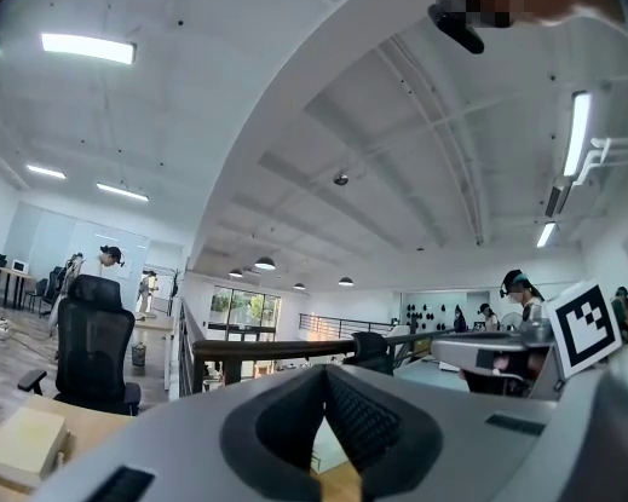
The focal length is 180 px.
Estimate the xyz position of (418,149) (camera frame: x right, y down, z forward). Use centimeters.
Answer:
(152.0, -155.4, 235.9)

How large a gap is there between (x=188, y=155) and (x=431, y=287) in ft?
22.32

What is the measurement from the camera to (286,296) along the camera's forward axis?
22.832 feet

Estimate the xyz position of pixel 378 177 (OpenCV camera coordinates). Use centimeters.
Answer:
(110.1, -130.5, 301.2)

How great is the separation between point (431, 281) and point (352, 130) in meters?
4.66

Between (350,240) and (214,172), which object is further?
(350,240)

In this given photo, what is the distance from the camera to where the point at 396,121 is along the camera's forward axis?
6.731 feet

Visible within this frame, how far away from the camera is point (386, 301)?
5.65 m

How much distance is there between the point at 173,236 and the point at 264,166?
2990 millimetres

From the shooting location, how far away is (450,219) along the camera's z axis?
3728 mm

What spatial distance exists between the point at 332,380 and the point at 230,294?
7.43 meters

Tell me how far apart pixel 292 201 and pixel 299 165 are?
98.3 centimetres

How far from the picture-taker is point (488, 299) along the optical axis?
4135 millimetres

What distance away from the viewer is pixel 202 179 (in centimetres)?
360.7

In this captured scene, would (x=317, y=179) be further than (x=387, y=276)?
No

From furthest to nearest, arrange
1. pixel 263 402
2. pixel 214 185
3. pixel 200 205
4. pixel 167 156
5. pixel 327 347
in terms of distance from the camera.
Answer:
1. pixel 200 205
2. pixel 167 156
3. pixel 214 185
4. pixel 327 347
5. pixel 263 402

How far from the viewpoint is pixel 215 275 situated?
6.44m

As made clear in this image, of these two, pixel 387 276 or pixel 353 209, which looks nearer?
pixel 353 209

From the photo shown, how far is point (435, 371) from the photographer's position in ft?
3.69

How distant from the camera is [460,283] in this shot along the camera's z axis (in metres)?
4.27

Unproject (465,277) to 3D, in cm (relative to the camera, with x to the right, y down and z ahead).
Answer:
(427.2, 64.2, 420.8)

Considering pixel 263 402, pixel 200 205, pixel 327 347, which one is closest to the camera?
pixel 263 402

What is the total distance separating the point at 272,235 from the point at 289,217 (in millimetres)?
1120
